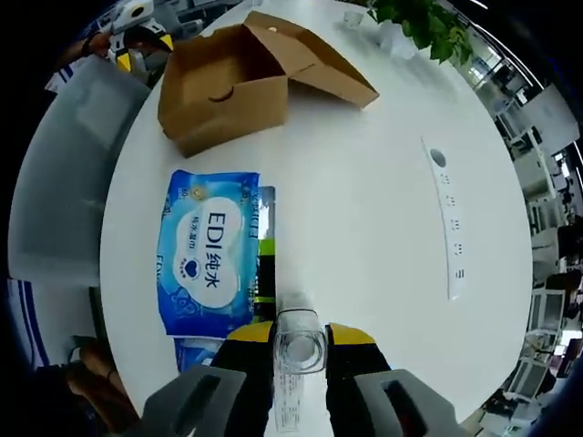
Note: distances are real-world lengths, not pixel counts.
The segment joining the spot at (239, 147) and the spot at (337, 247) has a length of 18 centimetres.
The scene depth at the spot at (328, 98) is 27 centimetres.
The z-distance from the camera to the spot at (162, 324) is 18 centimetres.
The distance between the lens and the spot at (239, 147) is 23 centimetres.
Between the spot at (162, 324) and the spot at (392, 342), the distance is 30 centimetres.
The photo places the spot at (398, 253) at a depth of 23 centimetres.
